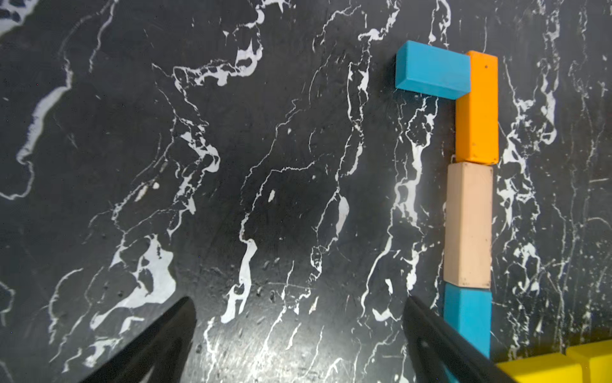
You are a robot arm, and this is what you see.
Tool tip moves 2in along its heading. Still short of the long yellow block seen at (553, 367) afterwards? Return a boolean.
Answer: False
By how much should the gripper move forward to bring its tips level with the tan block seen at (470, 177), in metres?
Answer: ~0.091m
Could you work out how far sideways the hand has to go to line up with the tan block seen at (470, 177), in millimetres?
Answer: 135mm right
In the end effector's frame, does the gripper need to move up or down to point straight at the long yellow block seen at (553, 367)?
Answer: Down
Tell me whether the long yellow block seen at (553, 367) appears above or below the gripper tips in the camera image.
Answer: Below
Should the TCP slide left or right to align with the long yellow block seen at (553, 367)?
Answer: Right
